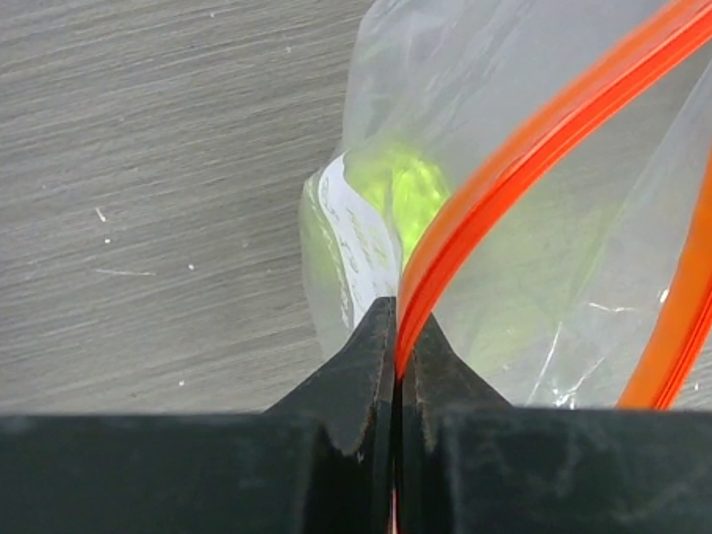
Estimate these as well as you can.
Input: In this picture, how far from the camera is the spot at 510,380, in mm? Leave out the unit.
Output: 392
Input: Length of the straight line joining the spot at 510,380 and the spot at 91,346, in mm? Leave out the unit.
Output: 265
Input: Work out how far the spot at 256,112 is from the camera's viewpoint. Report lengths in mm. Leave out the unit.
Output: 406
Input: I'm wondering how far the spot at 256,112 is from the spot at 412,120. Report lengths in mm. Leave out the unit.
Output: 102
